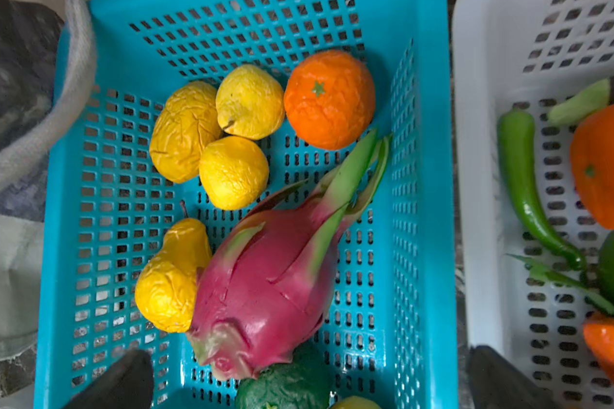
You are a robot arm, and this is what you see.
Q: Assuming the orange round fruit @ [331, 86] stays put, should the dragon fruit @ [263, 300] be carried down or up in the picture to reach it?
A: up
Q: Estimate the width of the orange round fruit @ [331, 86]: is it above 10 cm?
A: No
